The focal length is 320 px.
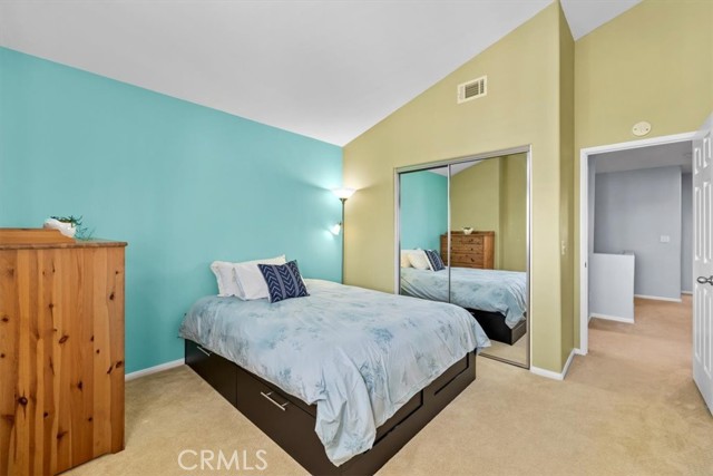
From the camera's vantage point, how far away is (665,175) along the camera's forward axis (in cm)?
567

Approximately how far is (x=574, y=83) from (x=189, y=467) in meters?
4.54

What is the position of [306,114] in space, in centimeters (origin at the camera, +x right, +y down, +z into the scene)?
(-57, -143, 365)

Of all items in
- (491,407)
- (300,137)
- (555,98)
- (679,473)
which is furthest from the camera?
(300,137)

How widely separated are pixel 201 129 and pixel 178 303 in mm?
1745

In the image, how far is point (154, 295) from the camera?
293 centimetres

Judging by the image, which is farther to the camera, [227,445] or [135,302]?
[135,302]

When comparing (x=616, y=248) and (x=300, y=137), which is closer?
(x=300, y=137)

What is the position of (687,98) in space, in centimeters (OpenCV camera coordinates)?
(284, -119, 271)

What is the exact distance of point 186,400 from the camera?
2.45 m

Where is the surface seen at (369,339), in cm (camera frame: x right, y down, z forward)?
(8, 61, 189)

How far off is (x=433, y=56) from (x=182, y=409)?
3794 mm

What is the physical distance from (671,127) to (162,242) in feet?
15.4

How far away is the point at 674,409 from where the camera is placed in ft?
7.48

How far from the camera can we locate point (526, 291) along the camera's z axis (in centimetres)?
302

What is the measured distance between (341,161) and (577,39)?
302 centimetres

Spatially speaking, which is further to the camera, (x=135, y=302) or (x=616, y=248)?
(x=616, y=248)

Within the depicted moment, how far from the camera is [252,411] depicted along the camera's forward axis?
7.15ft

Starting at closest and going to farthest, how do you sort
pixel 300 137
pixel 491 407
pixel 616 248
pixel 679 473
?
pixel 679 473 < pixel 491 407 < pixel 300 137 < pixel 616 248

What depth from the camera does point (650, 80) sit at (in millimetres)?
2867

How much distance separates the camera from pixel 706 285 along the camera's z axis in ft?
7.56

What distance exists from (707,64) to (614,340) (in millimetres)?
2897

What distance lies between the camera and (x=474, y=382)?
273cm
